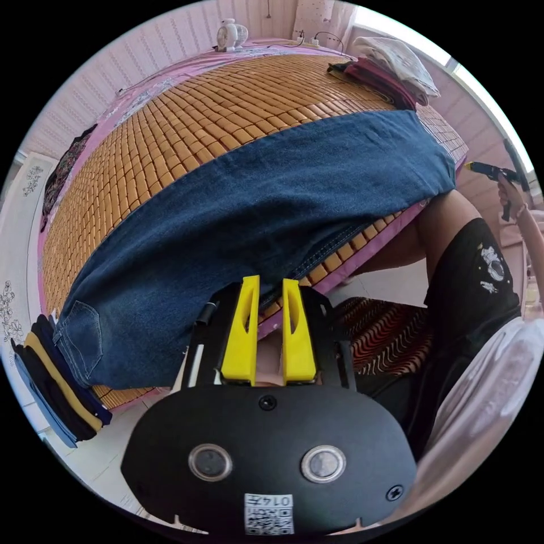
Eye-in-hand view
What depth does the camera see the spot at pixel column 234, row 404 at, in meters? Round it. 0.04 meters
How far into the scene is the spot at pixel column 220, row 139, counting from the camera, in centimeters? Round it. 24 centimeters
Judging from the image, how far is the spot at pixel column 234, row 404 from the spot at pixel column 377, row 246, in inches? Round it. 12 inches
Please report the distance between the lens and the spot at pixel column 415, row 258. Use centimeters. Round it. 43 centimeters
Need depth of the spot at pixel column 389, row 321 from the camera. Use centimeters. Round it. 40 centimeters
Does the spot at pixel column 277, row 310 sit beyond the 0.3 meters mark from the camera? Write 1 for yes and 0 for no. 0
